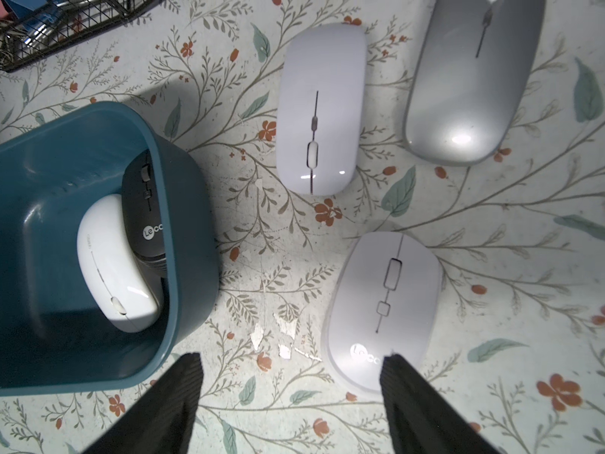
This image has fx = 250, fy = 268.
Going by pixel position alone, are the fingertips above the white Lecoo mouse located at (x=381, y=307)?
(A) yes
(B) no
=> (B)
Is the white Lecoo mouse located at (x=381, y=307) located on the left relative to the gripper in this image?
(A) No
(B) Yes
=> (A)
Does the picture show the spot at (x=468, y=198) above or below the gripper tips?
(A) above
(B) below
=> (A)
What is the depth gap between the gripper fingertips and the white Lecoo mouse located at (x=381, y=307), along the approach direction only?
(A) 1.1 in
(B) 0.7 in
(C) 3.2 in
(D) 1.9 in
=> (D)
